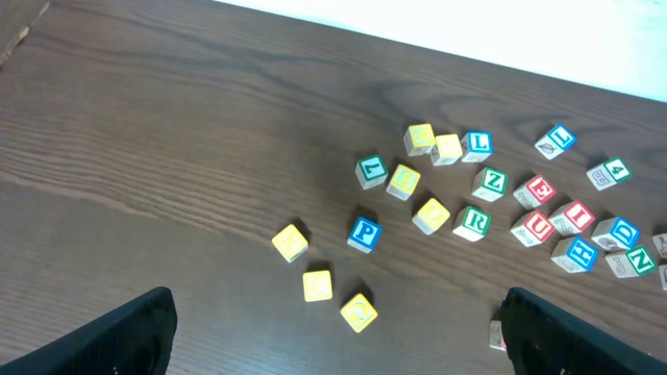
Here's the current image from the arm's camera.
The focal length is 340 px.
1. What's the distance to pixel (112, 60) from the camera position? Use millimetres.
Its depth is about 490 millimetres.
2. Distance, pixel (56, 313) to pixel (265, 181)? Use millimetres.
Best guess: 274 millimetres.
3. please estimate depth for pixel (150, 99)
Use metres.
Looks like 0.47 metres.
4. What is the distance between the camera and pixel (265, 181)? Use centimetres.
44 centimetres from the camera.
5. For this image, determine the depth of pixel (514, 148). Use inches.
It's 19 inches away.
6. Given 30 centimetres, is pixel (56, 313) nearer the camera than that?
no
